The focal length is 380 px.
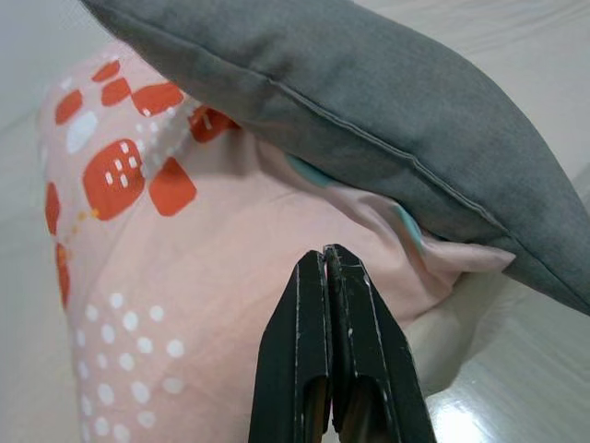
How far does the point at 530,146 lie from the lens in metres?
0.268

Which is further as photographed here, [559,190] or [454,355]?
[454,355]

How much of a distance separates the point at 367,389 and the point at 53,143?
1.587 ft

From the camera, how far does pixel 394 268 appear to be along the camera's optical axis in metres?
0.299

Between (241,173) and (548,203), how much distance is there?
23.8 cm

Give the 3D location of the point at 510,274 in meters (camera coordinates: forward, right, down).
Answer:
(0.292, 0.168, 0.043)

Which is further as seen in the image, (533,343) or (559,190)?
(533,343)

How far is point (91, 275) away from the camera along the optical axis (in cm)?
30.9

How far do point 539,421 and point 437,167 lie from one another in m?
0.638

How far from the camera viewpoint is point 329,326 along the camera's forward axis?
75 millimetres

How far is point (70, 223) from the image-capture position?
13.90 inches

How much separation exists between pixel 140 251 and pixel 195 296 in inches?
2.52

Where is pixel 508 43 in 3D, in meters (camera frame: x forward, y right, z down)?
(0.646, 0.370, -0.308)

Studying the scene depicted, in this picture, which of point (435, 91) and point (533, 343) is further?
point (533, 343)

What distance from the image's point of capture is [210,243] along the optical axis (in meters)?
0.299

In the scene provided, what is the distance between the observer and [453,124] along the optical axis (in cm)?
25.6

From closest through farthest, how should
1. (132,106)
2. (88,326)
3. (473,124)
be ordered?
(473,124) < (88,326) < (132,106)

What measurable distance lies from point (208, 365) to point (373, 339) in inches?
9.24

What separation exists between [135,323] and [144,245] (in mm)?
62

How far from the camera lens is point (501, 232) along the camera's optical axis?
0.889 feet

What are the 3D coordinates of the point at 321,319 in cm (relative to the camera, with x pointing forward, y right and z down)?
(7.5, 0.5, 2.0)

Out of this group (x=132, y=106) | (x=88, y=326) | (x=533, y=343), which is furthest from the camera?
(x=533, y=343)

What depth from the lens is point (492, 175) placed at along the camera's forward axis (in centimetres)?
25.8
